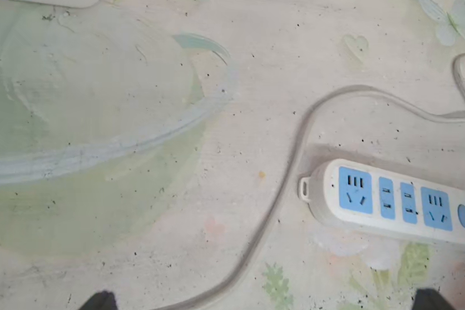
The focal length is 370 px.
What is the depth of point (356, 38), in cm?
43.9
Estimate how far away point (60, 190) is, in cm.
26.0
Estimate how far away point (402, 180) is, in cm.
35.0
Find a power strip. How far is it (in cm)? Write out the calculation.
Position in the image: (360, 197)
Edge pixels: (390, 236), (403, 174)
Span in the image = √((403 − 390)² + (236 − 174)²) = 63 px
Physical span ≈ 5.4 cm
Distance from the camera = focal length × physical span ÷ span in the image = 370 × 5.4 ÷ 63 = 31.7 cm
